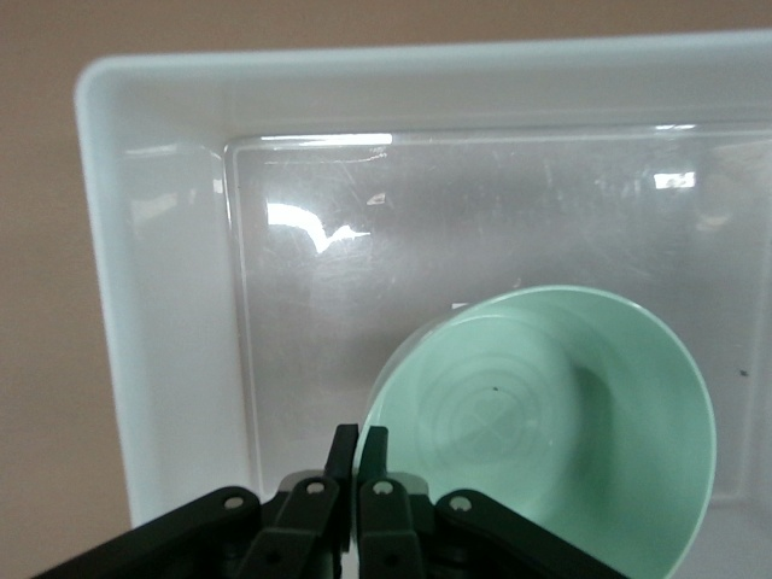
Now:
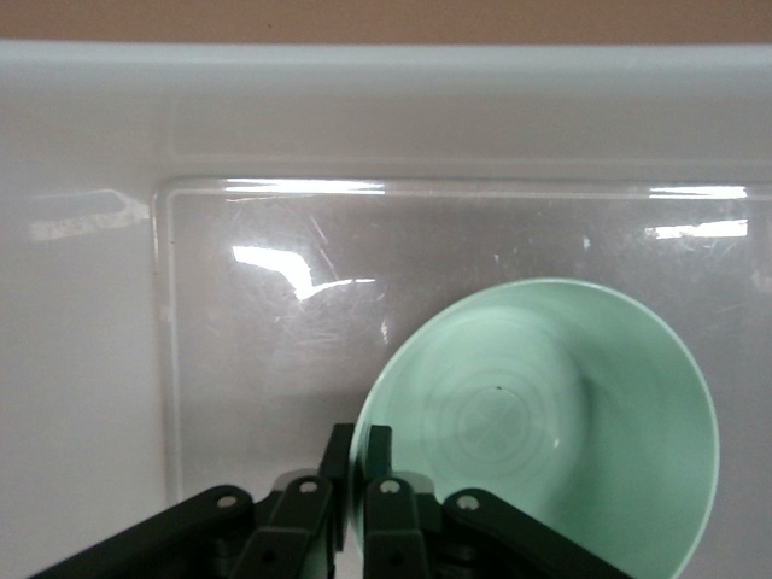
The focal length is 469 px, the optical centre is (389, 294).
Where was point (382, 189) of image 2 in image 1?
[394, 141]
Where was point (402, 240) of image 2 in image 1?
[410, 180]
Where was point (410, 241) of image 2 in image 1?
[416, 180]
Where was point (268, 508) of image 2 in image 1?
on the gripper
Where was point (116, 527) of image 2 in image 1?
[207, 401]
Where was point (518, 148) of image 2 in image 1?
[489, 104]
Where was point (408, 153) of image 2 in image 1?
[411, 112]
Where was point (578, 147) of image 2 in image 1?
[532, 101]
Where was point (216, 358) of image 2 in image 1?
[273, 276]
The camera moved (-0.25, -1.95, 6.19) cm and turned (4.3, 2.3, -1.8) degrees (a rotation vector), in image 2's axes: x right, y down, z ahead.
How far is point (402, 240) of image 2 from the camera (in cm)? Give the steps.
Same point in image 1: (410, 180)
Lens distortion: small
Without the rotation = (410, 180) rotated by (-4.3, -2.3, 1.8) degrees = (394, 217)
Shift in y = 217 - 240 = -23 px
Pixels from centre = 217 - 294 = -77 px
Depth = (focal length * move down - pixels from centre * move ahead) / shift = (469 * (-1.95) - (-77) * 6.19) / (-23) = (-914.55 - (-476.63)) / (-23) = -437.92 / (-23) = 19.0 cm
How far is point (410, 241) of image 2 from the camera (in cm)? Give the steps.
Same point in image 1: (416, 180)
Lens distortion: small
Without the rotation = (416, 180) rotated by (-4.3, -2.3, 1.8) degrees = (400, 217)
Shift in y = 217 - 241 = -24 px
Pixels from centre = 217 - 294 = -77 px
Depth = (focal length * move down - pixels from centre * move ahead) / shift = (469 * (-1.95) - (-77) * 6.19) / (-24) = (-914.55 - (-476.63)) / (-24) = -437.92 / (-24) = 18.2 cm
